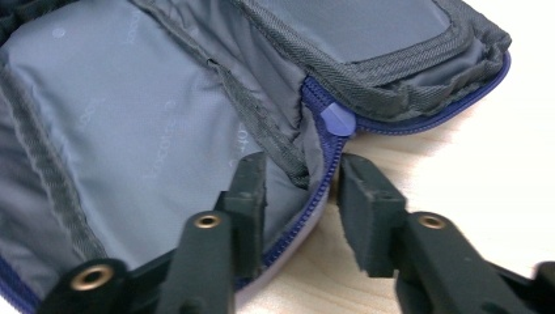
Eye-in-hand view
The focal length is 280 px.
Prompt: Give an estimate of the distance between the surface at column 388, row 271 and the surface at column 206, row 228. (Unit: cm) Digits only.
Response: 4.9

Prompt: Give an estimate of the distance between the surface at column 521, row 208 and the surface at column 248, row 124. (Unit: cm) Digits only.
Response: 12.0

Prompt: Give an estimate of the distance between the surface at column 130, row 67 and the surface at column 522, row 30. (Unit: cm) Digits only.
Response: 21.5

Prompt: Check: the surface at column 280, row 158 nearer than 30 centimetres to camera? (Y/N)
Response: Y

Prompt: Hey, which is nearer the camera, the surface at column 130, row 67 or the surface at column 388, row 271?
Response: surface at column 388, row 271

